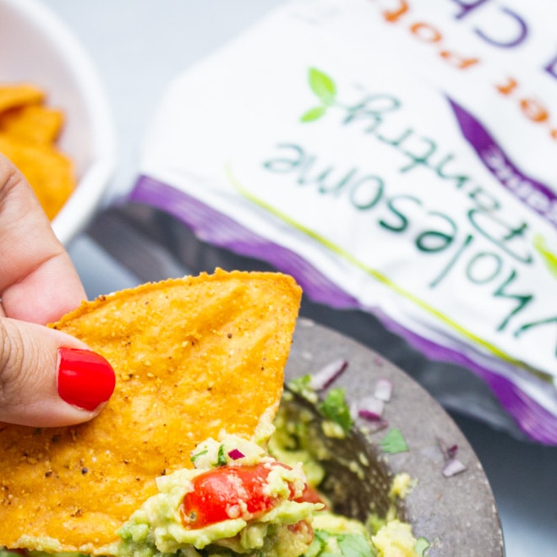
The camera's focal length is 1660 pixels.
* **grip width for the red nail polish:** 11 mm
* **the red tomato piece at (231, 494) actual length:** 21 mm
